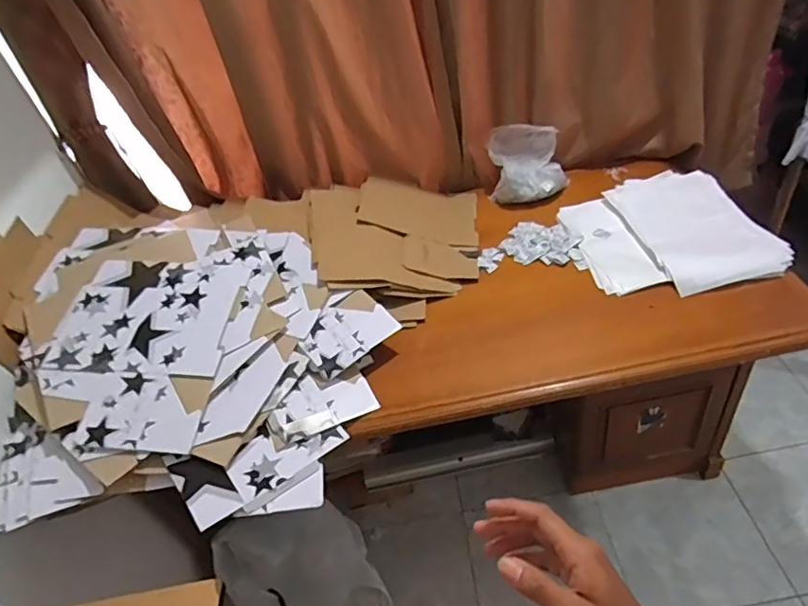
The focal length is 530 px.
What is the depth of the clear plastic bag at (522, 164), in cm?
145.6
